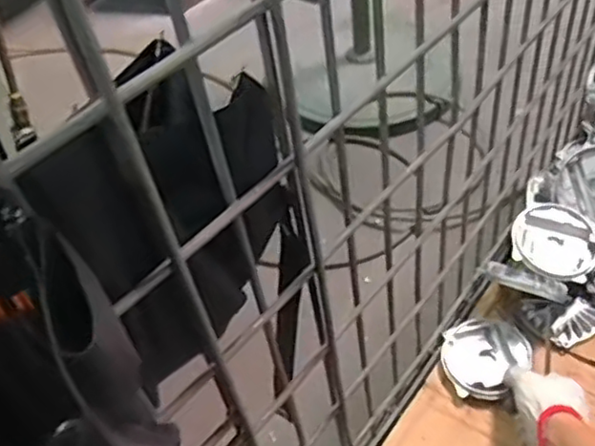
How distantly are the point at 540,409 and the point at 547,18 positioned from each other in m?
0.412

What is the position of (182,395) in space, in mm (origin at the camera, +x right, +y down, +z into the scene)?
(-72, 110, 427)

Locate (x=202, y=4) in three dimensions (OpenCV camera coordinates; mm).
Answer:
(-240, -570, 1851)

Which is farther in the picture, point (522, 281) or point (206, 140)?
point (522, 281)

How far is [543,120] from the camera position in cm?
87.0

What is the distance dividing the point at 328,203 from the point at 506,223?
379mm

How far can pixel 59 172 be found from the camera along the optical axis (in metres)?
0.297

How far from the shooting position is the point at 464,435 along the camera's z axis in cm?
73.4

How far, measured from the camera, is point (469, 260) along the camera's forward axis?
0.794 meters

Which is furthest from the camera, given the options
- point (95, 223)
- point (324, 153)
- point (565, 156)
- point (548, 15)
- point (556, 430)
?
point (324, 153)

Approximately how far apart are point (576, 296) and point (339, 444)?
14.19 inches

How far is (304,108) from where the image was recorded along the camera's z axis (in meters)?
1.408

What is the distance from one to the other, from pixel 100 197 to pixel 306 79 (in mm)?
1122

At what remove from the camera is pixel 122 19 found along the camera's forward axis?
1.716 meters

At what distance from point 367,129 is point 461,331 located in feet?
2.270

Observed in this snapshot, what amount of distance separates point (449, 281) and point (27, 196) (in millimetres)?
571

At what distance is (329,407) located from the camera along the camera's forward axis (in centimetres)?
61.1

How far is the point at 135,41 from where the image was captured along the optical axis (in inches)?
68.12

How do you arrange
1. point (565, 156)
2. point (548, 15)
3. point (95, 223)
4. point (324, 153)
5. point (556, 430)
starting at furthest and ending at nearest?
point (324, 153) → point (565, 156) → point (548, 15) → point (556, 430) → point (95, 223)

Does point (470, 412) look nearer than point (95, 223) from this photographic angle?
No

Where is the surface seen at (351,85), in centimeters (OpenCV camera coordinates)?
(11.9, -29.2, 144.8)

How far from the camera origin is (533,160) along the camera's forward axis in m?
0.866

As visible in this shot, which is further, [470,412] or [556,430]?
[470,412]
